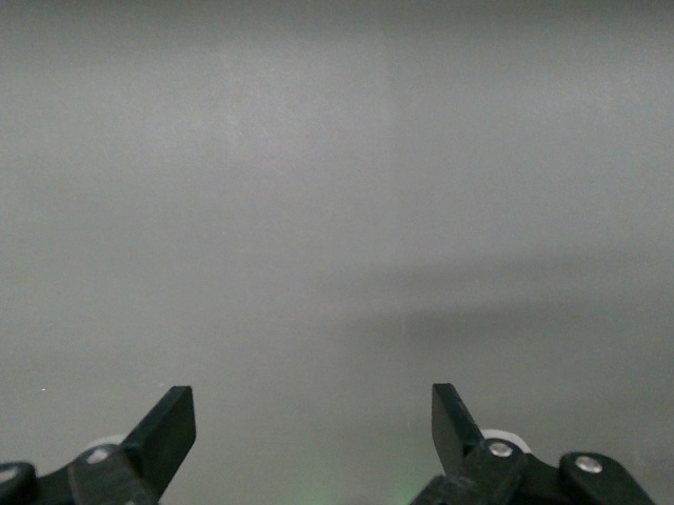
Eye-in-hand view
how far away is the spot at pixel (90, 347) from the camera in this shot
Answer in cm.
62.2 cm.
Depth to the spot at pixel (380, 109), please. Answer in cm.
54.7 cm.
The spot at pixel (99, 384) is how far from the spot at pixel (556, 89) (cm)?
79.4 cm.
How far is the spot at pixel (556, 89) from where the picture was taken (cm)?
53.8 cm.
